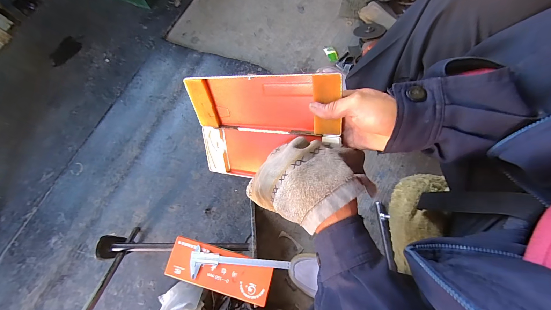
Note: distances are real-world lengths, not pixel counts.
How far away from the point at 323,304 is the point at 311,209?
104 mm

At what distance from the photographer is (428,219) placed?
1.384ft

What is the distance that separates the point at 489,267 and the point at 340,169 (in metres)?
0.160

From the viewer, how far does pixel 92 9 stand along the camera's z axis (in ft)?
2.925

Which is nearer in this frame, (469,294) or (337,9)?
(469,294)

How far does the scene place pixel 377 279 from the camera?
0.249 metres

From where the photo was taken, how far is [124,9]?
2.980 feet

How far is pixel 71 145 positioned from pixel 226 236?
1.886 feet

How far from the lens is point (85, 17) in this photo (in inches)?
34.82

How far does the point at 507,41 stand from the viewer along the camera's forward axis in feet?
0.885

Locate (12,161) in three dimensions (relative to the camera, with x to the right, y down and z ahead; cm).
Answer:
(-83.0, 2.0, 77.1)

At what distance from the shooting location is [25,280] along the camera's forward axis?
660 millimetres

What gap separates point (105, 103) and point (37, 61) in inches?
11.37

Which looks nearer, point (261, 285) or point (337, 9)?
point (261, 285)

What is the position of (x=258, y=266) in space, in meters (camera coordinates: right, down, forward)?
(-0.037, 0.250, 0.549)

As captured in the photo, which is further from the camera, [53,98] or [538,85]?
[53,98]

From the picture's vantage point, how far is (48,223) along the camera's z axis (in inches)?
27.79

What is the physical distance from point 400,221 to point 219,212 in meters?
0.472

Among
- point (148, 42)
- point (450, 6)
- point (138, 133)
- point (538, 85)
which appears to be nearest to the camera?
point (538, 85)

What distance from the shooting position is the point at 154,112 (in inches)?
32.15

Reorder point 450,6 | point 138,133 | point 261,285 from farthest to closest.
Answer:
1. point 138,133
2. point 261,285
3. point 450,6

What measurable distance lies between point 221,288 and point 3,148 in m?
0.819

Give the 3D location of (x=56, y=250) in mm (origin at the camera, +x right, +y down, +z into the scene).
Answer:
(-616, 269, 688)
